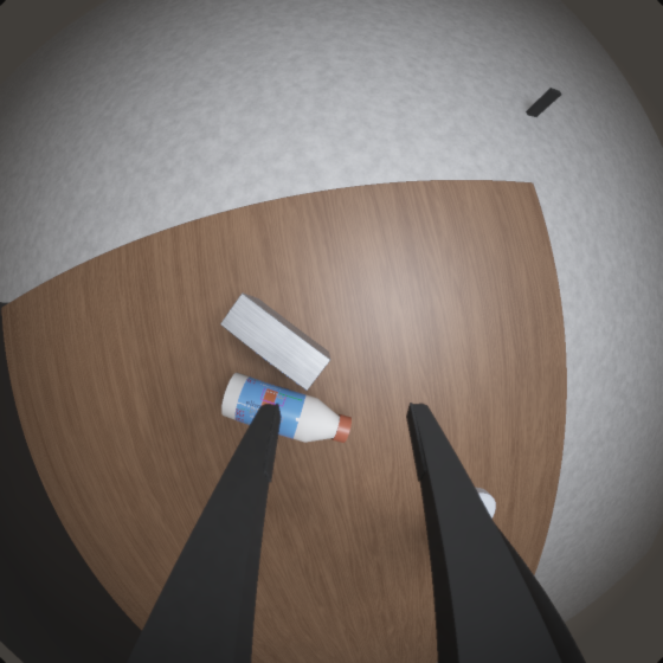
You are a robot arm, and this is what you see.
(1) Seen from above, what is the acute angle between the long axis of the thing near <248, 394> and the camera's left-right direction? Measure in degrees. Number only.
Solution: 17
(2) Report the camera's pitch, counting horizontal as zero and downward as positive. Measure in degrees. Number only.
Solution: 87
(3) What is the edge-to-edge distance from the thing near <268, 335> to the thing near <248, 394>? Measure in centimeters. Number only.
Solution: 1.6
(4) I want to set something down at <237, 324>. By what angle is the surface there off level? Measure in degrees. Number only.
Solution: 0
